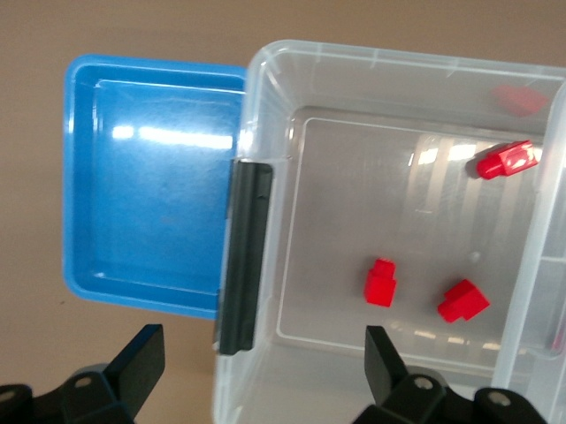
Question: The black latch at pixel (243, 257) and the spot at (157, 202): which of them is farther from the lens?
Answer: The spot at (157, 202) is further away.

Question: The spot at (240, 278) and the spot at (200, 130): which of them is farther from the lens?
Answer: The spot at (200, 130) is further away.

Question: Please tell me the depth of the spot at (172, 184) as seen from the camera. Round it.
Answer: Looks like 19 inches.

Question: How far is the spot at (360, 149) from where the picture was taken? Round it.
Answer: The camera is 17 inches from the spot at (360, 149).

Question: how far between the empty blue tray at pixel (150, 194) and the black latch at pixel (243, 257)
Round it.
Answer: Somewhere around 10 inches.

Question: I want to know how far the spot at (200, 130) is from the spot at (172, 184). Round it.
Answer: roughly 3 inches

